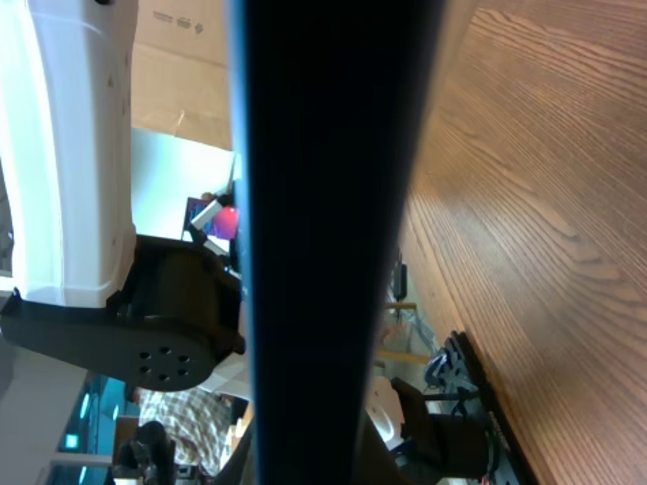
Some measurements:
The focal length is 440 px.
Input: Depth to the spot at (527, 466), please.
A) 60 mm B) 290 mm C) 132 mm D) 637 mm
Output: A)
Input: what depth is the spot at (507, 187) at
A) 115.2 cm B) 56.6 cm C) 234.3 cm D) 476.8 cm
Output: B)
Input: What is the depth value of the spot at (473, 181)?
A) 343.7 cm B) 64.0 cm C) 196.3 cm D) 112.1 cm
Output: B)
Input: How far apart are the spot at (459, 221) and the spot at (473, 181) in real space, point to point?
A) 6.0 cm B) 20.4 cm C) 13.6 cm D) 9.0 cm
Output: A)
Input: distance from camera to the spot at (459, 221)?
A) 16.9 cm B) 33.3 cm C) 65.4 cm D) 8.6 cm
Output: C)
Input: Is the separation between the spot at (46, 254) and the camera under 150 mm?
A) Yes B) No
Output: B)
